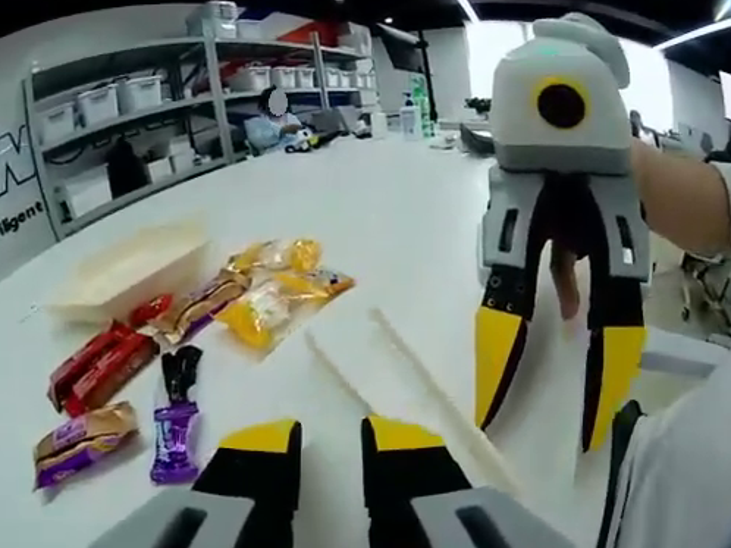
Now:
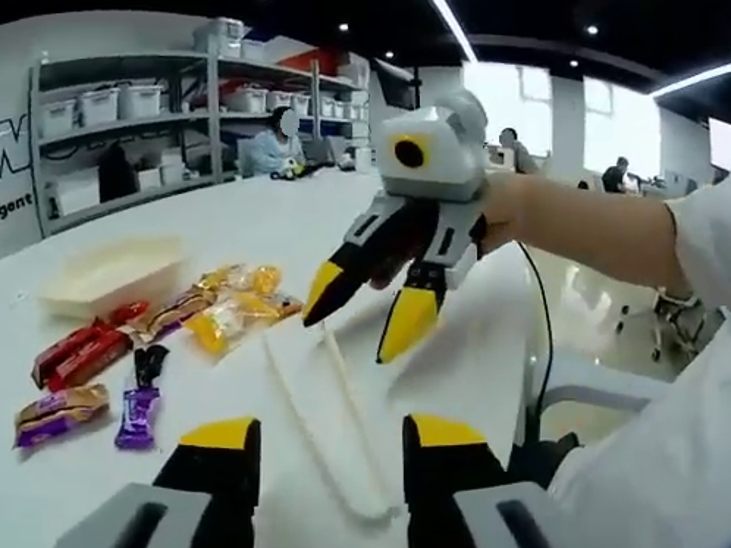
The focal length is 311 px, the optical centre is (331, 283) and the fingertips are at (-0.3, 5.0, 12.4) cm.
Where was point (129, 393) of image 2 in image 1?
[161, 411]
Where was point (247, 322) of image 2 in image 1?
[292, 307]
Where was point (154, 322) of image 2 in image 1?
[181, 319]
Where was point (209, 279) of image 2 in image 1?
[238, 261]
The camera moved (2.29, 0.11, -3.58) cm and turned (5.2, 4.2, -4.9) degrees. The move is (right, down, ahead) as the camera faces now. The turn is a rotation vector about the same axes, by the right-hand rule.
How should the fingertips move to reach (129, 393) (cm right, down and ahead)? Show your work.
Match in image 1: (161, 411)
Lens distortion: too large to triangulate
Depth by eye ~ 15.9 cm
Right of the camera ~ -12.9 cm
Down from the camera ~ 7.0 cm
Offset = (right, down, depth) - fingertips = (-12.9, 7.0, 15.9) - (-0.3, 5.0, 12.4) = (-12.6, 2.0, 3.5) cm
Would the fingertips close on that exact spot? no
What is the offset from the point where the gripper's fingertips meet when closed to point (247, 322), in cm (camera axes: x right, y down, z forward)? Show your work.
Match in image 1: (292, 307)
Lens distortion: too large to triangulate
Depth by eye ~ 24.8 cm
Right of the camera ~ -6.9 cm
Down from the camera ~ 3.2 cm
Offset = (right, down, depth) - fingertips = (-6.9, 3.2, 24.8) - (-0.3, 5.0, 12.4) = (-6.6, -1.8, 12.4) cm
Would the fingertips close on that exact spot? no
